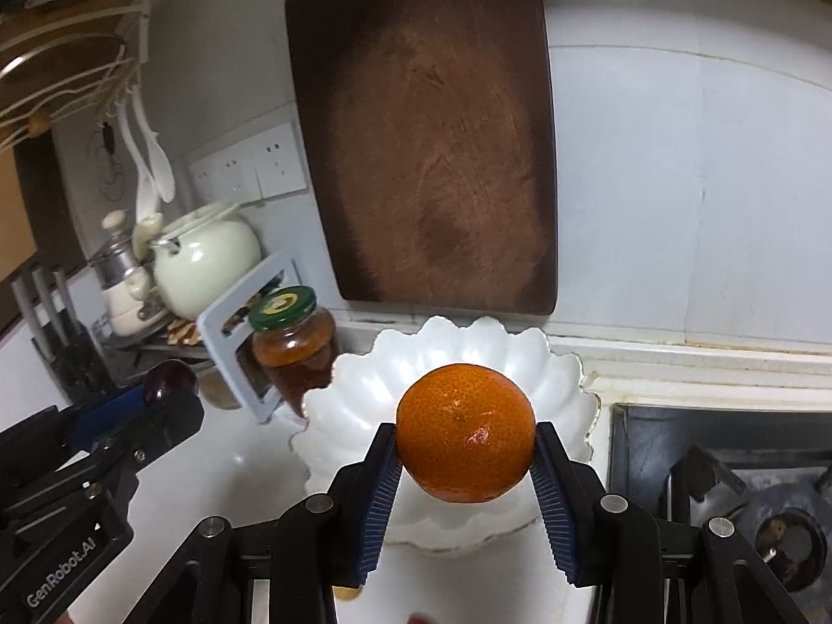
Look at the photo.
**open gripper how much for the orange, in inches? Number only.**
1.6

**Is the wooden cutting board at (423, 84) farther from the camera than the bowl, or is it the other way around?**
bowl

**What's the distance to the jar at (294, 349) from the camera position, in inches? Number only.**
14.5

